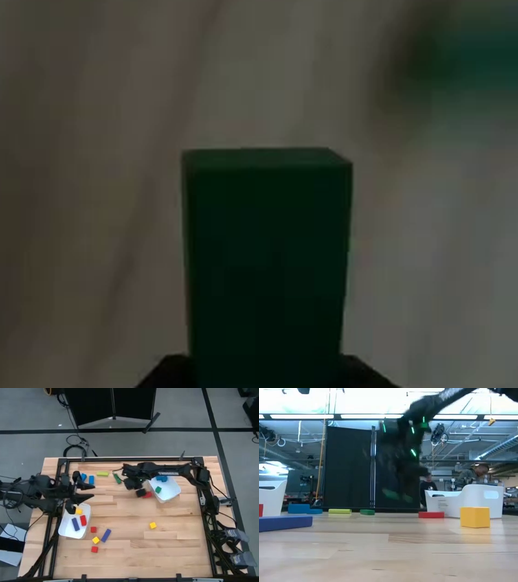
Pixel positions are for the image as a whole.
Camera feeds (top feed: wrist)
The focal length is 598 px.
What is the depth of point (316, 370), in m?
0.093
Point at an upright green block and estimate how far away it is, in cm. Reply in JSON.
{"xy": [263, 351], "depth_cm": 9.2}
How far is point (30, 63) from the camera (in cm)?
13.8
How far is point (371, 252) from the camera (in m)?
0.166
